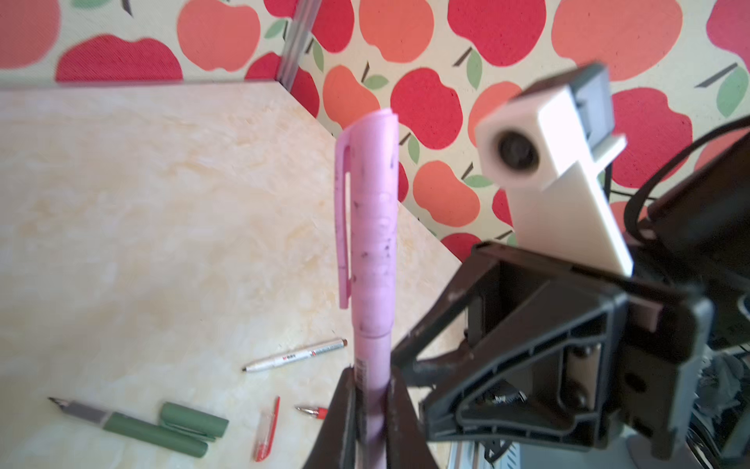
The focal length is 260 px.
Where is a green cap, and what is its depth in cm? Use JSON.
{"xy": [196, 424], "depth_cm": 23.4}
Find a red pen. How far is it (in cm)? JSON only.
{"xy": [266, 428], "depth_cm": 26.7}
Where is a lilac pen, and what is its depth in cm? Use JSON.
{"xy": [368, 140], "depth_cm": 6.5}
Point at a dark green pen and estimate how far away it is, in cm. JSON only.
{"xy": [113, 422], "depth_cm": 21.0}
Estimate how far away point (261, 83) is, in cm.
63.9
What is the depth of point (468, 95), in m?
0.573
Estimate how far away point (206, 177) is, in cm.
40.1
